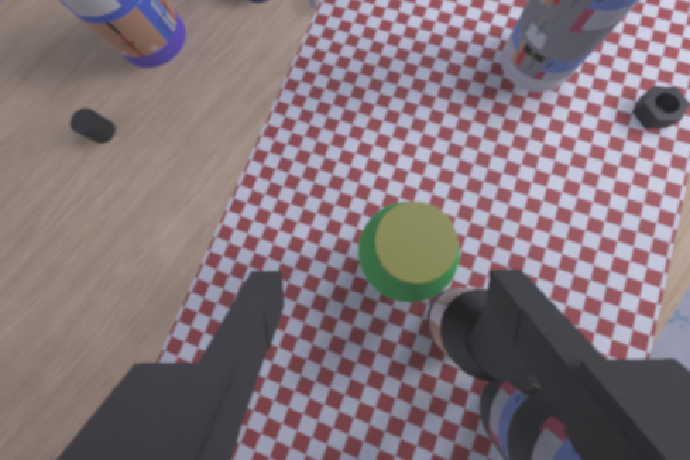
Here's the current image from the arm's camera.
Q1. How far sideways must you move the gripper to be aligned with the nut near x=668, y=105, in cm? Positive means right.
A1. 21.6

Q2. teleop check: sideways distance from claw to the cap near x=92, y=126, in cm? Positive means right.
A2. -21.0

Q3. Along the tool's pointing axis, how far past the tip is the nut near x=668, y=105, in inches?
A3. 6.2

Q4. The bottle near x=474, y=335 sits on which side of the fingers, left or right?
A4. right

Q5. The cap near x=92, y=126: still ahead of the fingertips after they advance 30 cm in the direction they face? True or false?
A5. false

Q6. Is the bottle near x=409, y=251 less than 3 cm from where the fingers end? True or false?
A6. true

